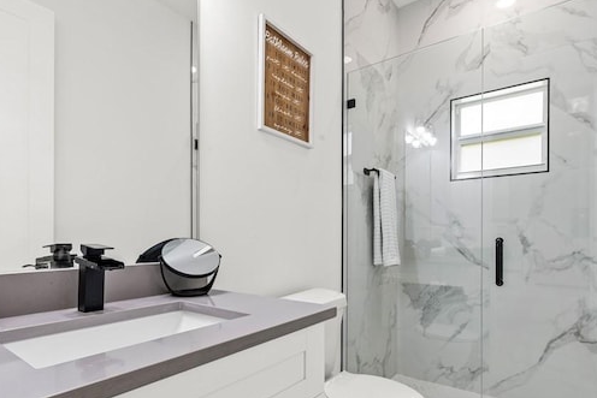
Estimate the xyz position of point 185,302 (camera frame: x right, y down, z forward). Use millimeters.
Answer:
(-291, 268, 989)

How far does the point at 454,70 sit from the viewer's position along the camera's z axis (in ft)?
7.45

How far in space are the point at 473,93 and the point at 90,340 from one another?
219 centimetres

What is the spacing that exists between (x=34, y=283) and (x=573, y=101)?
7.82 ft

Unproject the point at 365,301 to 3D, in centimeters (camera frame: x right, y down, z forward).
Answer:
(40, 61, 230)

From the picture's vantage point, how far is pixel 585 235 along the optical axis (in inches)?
75.4

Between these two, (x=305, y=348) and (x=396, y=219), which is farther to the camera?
(x=396, y=219)

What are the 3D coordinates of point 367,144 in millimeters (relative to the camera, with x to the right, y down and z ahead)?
(415, -323, 2342)

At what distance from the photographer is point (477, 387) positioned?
205 centimetres

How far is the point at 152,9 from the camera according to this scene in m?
1.16

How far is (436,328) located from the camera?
7.34ft

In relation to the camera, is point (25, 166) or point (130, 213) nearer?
point (25, 166)

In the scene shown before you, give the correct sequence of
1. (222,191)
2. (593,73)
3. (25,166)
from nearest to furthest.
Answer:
(25,166) < (222,191) < (593,73)

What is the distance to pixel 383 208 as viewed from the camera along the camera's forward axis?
2262mm

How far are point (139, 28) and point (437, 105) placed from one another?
1.74 meters

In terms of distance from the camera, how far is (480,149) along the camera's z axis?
2.14 m

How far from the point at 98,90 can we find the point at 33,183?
29 centimetres

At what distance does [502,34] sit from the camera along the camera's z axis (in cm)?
213

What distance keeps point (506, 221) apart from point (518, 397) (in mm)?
928

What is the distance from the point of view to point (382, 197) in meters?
2.27

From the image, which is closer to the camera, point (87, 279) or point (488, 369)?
point (87, 279)

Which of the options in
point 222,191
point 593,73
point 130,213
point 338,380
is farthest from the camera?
point 593,73

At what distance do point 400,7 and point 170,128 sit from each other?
2418 millimetres
